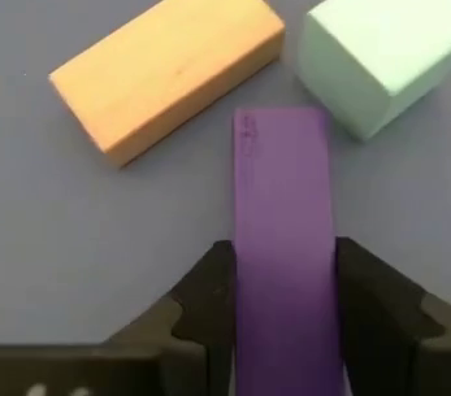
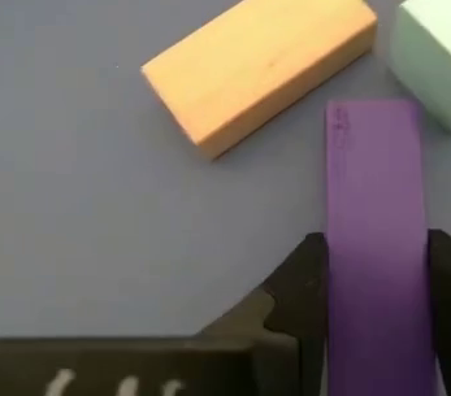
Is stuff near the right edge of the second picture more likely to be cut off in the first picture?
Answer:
No.
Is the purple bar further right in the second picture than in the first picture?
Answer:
Yes.
